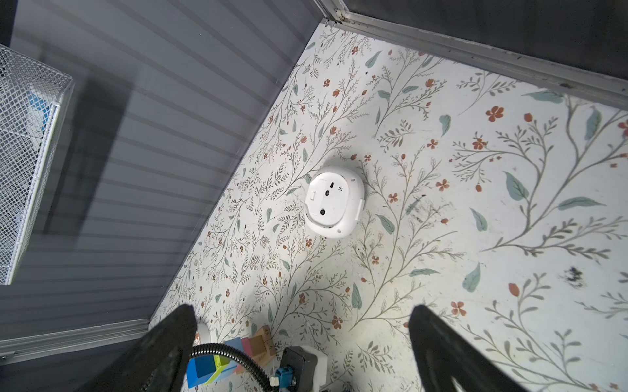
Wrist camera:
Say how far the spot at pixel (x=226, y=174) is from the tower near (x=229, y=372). ~46.2 centimetres
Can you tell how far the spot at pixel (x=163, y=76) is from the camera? I'd estimate 45.5 centimetres.
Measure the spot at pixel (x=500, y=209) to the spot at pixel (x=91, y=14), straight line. Looks like 64.6 centimetres.
